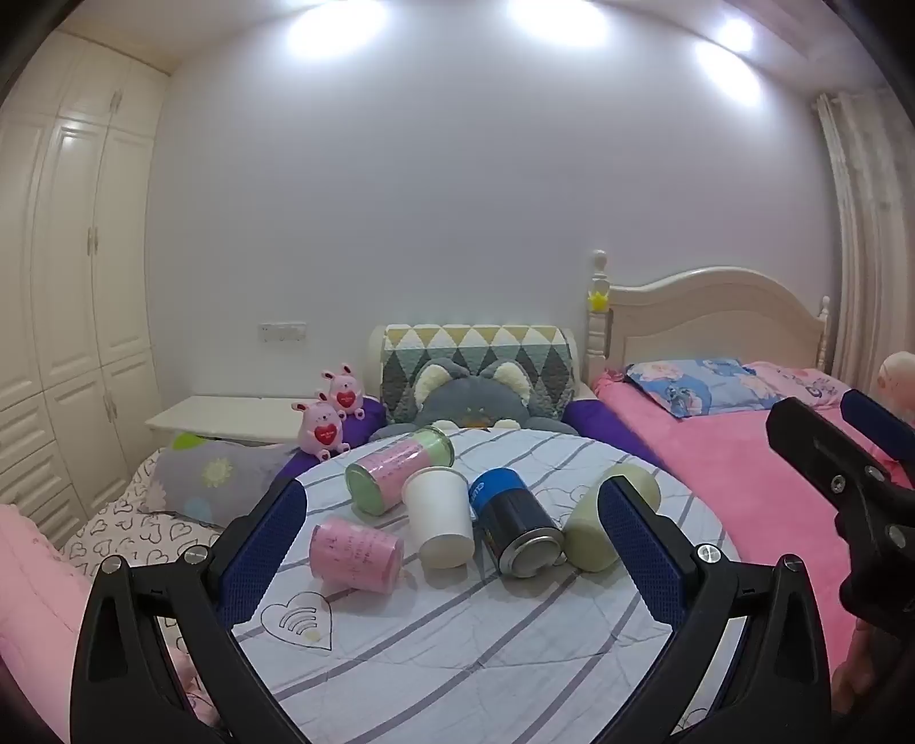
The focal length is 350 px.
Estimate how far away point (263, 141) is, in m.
1.14
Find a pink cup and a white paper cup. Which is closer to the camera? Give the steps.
Pink cup: pixel (357, 556), depth ≈ 24.8 cm
White paper cup: pixel (436, 499), depth ≈ 31.7 cm
Compare the depths: 24.8 < 31.7
Answer: pink cup
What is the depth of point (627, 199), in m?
1.14
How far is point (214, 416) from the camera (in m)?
1.24
